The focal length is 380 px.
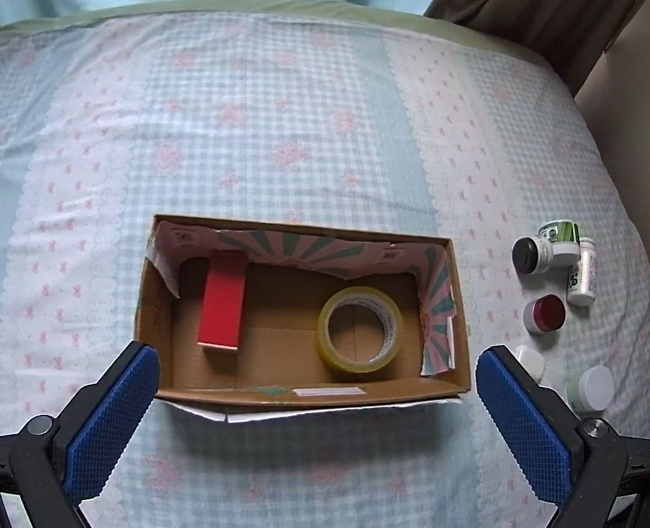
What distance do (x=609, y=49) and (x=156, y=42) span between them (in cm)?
113.2

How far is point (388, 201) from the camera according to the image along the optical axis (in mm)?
512

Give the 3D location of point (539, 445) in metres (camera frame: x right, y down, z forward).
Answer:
(0.052, 0.045, 0.073)

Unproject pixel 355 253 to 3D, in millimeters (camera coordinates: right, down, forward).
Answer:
(33, -11, 404)

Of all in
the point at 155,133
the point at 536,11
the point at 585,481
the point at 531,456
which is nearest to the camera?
the point at 585,481

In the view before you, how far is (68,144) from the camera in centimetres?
45.1

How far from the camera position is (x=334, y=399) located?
32.0 cm

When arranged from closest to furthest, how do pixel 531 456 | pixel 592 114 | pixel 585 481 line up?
pixel 585 481 < pixel 531 456 < pixel 592 114

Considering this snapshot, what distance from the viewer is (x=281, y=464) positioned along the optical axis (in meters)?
0.373

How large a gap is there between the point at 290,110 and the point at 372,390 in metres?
0.415

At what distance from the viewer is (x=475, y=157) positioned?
574 mm

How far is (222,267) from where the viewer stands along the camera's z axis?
0.398 metres

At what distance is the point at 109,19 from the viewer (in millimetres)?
540

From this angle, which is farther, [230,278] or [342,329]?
[342,329]

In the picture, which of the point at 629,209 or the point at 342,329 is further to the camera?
the point at 629,209

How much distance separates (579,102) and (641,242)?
20.33 inches

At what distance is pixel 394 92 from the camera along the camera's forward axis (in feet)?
1.940

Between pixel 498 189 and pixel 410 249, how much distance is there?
262 millimetres

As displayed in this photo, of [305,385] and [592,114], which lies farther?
[592,114]

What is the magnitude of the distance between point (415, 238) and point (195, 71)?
0.448 meters

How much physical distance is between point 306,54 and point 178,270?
1.436 feet

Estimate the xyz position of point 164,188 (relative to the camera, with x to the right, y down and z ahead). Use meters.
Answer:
(-0.214, -0.098, 0.459)

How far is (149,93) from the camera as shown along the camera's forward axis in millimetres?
506
